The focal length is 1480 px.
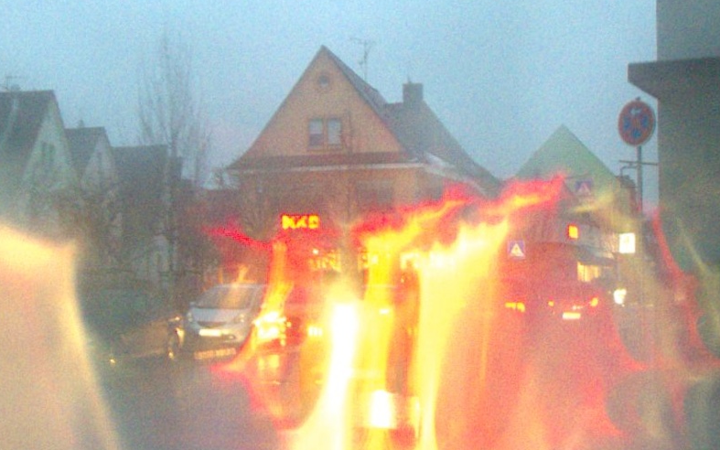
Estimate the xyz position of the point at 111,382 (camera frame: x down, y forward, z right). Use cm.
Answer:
(271, 2635, -449)

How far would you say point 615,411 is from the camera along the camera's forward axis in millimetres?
16503

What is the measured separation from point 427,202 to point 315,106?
297 inches

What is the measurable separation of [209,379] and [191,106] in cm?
617

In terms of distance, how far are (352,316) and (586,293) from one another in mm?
27779

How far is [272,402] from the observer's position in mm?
17717

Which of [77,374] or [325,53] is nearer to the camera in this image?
[77,374]

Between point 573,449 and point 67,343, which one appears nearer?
point 573,449

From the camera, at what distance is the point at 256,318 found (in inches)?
1353

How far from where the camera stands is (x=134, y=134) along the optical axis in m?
32.5

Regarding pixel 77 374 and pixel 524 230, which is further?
pixel 524 230

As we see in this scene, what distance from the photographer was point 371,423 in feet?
57.5

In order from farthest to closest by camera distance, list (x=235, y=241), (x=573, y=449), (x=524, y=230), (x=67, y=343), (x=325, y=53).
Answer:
(x=325, y=53)
(x=524, y=230)
(x=235, y=241)
(x=67, y=343)
(x=573, y=449)

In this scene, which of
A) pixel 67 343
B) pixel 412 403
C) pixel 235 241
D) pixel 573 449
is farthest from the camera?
pixel 235 241

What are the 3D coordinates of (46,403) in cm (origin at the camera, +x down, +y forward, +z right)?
(307, 2614, -563)

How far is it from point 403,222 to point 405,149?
3525 millimetres

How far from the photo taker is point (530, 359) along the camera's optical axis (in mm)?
30321

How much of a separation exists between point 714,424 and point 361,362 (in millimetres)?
4434

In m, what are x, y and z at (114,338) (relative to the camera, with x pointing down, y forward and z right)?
(1.98, 26.63, -4.48)

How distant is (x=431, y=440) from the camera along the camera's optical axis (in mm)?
17646

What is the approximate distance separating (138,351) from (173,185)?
5.80 metres

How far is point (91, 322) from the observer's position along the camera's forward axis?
2643 centimetres

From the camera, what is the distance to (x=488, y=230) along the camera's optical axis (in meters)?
68.4
